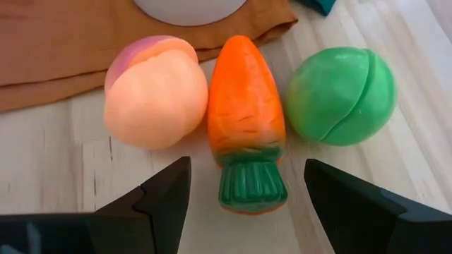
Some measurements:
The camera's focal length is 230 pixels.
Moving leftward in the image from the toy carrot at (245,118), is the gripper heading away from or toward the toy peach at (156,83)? toward
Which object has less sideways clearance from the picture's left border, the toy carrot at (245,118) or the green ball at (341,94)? the toy carrot
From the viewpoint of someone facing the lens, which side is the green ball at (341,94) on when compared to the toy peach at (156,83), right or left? left
